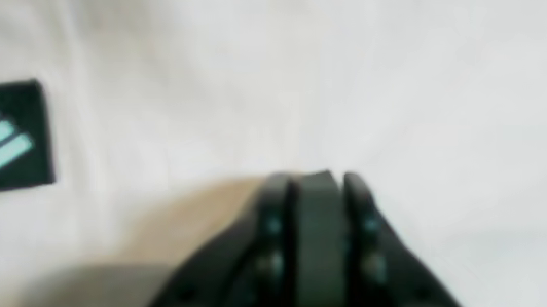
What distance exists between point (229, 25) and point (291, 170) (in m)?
0.034

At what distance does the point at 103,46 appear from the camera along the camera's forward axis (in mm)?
129

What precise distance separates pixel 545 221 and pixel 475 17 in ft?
0.157

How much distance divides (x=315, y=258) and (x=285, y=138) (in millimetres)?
39

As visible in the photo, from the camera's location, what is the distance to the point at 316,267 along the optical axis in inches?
3.72

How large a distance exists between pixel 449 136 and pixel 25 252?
3.94 inches

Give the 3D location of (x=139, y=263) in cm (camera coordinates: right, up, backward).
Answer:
(-3.0, -2.5, -12.7)

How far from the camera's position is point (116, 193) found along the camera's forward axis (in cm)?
12.8

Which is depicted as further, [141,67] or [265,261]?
[141,67]

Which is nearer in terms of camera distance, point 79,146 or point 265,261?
point 265,261

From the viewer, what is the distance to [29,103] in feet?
0.425

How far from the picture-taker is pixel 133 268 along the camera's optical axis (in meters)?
0.127

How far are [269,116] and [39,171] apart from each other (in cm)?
5.3

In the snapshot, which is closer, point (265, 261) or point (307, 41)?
point (265, 261)

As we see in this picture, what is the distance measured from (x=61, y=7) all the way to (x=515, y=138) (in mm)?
104

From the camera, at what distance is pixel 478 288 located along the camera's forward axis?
0.405 ft

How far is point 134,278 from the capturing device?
12.7cm

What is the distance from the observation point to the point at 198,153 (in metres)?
0.128

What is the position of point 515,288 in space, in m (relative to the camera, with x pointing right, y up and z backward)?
(0.056, -0.031, -0.123)

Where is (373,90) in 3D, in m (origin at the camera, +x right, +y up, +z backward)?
(0.023, 0.014, -0.127)

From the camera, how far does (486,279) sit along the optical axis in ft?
0.403
